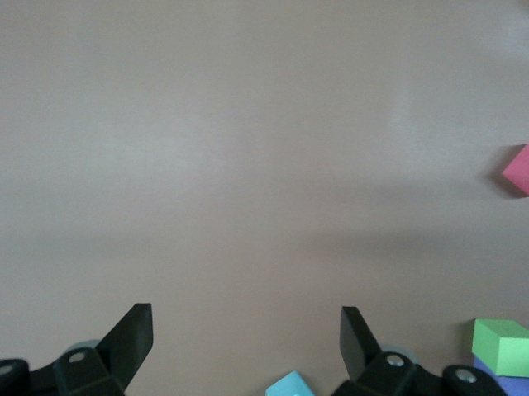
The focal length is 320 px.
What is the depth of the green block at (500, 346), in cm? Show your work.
Physical span ≈ 8.5 cm
Endpoints: (500, 319), (500, 375)
Span in pixels = 375 − 319 = 56 px
Depth = focal length × physical span ÷ span in pixels = 320 × 8.5 ÷ 56 = 48.6 cm
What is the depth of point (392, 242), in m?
0.518
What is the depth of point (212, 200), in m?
0.520
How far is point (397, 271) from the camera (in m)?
0.523
